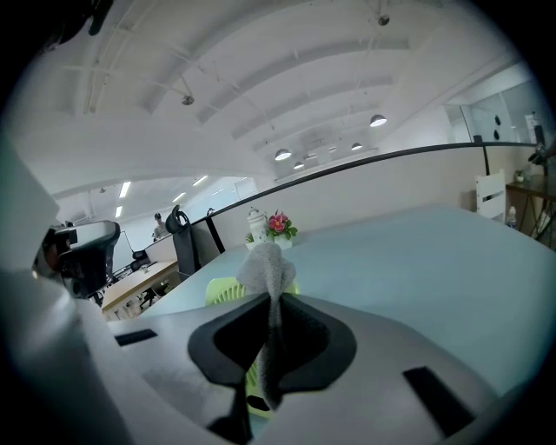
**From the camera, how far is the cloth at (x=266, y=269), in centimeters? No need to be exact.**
11cm

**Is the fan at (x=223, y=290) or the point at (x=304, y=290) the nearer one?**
the fan at (x=223, y=290)

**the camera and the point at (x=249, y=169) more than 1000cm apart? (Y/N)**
N

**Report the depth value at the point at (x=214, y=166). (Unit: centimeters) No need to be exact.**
314cm

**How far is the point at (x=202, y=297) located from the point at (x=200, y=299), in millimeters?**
10mm

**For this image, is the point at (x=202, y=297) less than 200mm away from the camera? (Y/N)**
N

